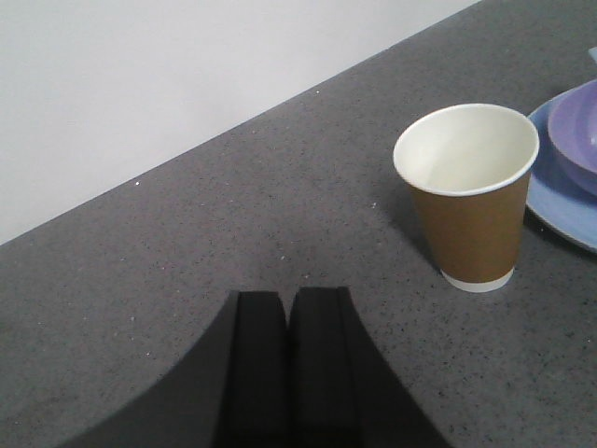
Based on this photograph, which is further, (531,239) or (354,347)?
(531,239)

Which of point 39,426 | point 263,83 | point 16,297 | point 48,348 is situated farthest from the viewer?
point 263,83

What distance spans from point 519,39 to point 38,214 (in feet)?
2.249

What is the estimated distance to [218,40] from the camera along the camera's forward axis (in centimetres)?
59.9

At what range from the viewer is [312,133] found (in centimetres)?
59.9

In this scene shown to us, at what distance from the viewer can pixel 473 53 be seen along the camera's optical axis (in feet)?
1.967

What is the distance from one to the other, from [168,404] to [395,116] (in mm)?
535

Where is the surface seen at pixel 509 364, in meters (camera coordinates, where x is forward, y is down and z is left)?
(0.325, 0.111, -0.155)

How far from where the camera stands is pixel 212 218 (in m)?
0.547

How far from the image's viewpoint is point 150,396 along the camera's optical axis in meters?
0.073

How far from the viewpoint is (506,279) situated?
0.362 m

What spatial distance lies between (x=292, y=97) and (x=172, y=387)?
0.632 m

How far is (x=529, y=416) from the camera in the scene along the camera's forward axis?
0.299 m

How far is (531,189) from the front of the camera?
1.272 ft

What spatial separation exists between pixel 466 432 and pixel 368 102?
0.414 meters

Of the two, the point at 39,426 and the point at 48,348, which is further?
the point at 48,348

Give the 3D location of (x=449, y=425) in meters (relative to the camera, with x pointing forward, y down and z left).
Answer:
(0.311, 0.147, -0.108)

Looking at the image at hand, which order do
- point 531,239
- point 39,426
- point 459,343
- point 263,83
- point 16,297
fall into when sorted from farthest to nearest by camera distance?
point 263,83 > point 16,297 > point 39,426 > point 531,239 > point 459,343

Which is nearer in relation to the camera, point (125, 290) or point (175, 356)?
point (175, 356)

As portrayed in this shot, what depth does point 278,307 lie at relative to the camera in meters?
0.105

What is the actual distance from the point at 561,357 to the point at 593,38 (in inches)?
16.02

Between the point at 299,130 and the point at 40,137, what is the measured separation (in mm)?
334

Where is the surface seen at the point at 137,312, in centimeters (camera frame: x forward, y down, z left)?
(48.2, 11.1, 15.5)
